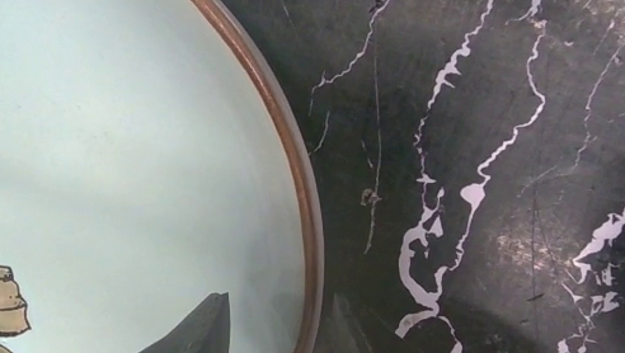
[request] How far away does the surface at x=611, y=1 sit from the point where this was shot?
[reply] about 15.5 cm
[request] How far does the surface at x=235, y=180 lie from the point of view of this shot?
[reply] about 15.4 cm
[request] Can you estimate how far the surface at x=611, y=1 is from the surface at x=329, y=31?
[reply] about 7.7 cm
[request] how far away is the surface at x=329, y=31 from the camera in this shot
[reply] about 17.2 cm
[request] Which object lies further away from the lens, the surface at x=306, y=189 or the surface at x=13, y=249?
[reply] the surface at x=13, y=249
